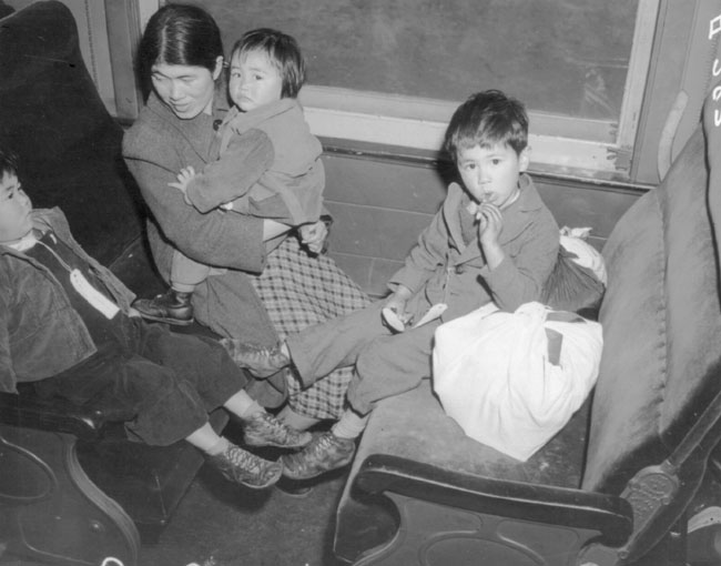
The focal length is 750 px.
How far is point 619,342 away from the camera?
2229 millimetres

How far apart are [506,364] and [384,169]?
50.6 inches

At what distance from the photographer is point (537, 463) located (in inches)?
89.7

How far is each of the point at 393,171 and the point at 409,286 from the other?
2.19 ft

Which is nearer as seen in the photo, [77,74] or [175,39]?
[175,39]

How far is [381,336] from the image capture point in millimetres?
2518

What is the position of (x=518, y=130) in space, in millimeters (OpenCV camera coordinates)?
(485, -468, 2309)

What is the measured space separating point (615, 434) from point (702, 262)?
50cm

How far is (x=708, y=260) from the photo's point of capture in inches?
75.6

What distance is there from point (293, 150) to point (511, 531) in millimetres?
1395

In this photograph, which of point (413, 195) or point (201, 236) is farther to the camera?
point (413, 195)

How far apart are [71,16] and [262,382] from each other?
1.57 m

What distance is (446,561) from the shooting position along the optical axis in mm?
2135

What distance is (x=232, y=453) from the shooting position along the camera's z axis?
2.51 m

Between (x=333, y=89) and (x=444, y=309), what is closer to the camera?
(x=444, y=309)

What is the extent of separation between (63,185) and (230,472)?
4.01ft

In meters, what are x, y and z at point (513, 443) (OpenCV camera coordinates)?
(0.44, 0.47, 2.19)

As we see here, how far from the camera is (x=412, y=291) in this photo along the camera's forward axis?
2648 mm

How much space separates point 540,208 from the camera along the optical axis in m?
2.41

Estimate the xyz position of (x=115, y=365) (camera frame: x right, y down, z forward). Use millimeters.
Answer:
(-770, 260, 2369)

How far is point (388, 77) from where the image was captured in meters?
3.08
